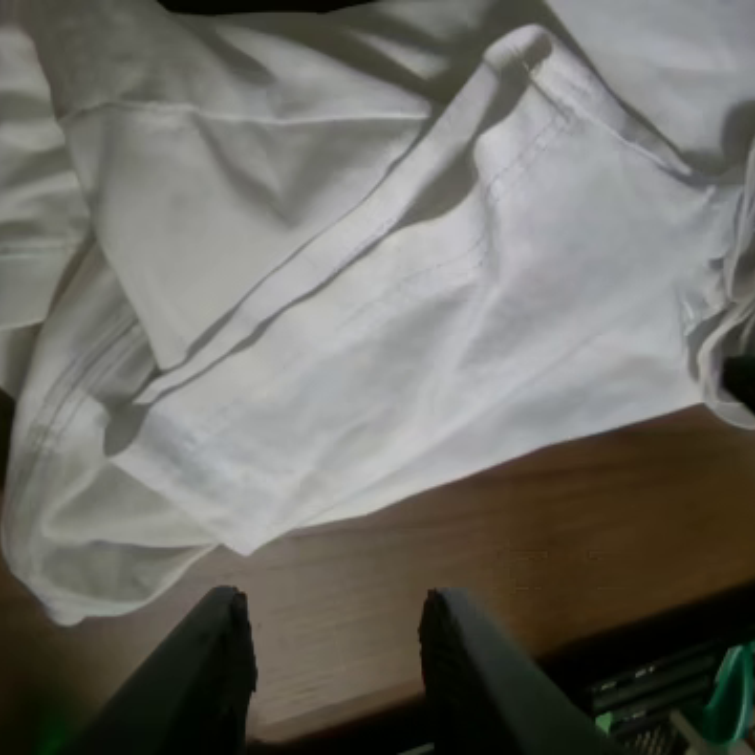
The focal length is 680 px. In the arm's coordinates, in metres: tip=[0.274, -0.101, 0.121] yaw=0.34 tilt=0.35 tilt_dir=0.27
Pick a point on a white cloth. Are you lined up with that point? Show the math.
White cloth: at (359, 244)
Spot straight below the gripper: (208, 349)
Error right in the image ≈ 0.040 m
Error up in the image ≈ 0.024 m
Image right, in the arm's axes = (cos(yaw), sin(yaw)) = (cos(0.34), sin(0.34)) = (0.943, 0.333)
Image up, in the arm's axes = (-sin(yaw), cos(yaw)) = (-0.333, 0.943)
Move = error right × image right + error up × image up = 0.040 × (0.943, 0.333) + 0.024 × (-0.333, 0.943) = (0.030, 0.036) m
New position = tip + move = (0.274, -0.101) + (0.030, 0.036) = (0.304, -0.065) m
Length of the move = √(0.030² + 0.036²) = 0.047 m
Lined up (within 0.02 m)? 0.047 ≥ 0.02, so no
